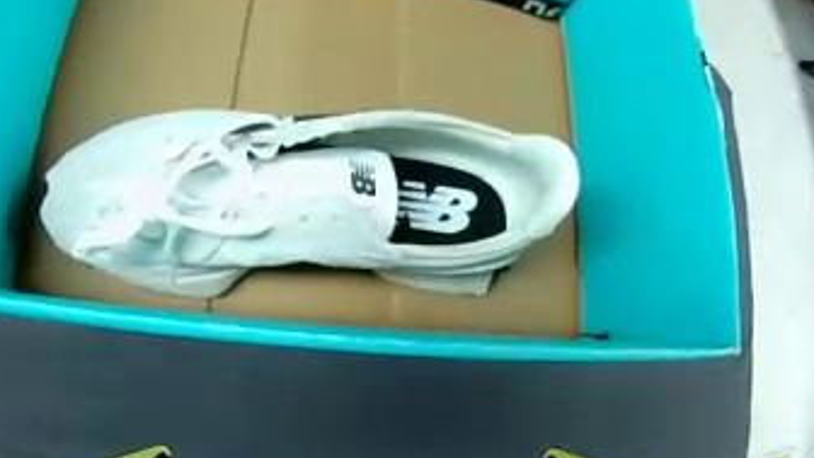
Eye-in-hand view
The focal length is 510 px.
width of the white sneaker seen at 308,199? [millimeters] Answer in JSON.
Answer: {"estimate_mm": 72}
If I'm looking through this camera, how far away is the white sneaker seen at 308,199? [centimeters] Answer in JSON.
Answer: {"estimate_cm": 23.6}
